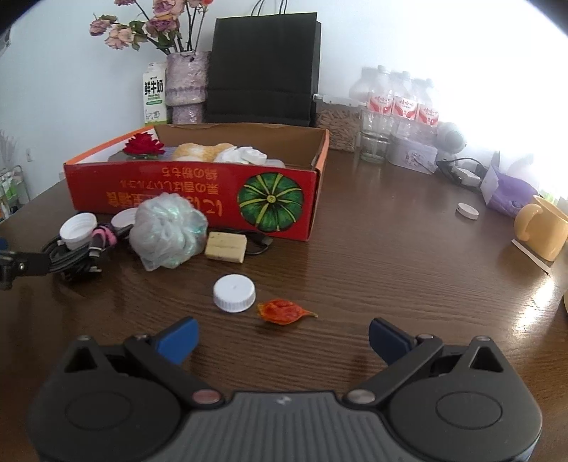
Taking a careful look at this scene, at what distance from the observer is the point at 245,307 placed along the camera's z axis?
18.1 centimetres

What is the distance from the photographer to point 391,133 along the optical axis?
52.2 centimetres

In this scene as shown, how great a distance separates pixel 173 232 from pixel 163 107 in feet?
2.059

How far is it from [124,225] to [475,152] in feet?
2.660

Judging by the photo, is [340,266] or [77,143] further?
[77,143]

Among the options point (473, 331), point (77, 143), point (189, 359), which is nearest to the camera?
point (189, 359)

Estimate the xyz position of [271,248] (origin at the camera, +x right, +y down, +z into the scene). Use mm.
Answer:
(-12, -7, 242)

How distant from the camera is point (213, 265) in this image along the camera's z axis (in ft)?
0.714

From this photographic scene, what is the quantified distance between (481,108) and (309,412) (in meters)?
0.803

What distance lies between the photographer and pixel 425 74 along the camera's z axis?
479mm

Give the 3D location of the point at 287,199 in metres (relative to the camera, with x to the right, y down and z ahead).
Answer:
(0.002, -0.050, 0.227)

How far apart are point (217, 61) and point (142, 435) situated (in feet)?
2.270

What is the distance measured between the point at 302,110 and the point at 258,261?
17.61 inches

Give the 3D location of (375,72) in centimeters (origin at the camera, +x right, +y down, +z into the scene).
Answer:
(22.9, -46.2, 51.6)

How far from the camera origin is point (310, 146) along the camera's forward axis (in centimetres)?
40.9

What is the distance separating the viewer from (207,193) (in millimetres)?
235

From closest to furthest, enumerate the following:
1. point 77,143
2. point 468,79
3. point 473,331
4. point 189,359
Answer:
point 189,359, point 473,331, point 468,79, point 77,143

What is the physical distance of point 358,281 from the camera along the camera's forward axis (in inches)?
8.44

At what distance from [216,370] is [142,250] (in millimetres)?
113

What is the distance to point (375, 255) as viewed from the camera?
24.6 centimetres

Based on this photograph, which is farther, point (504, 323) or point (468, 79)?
point (468, 79)

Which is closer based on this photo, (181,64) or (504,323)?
(504,323)

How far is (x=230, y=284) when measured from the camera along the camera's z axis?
0.187 metres
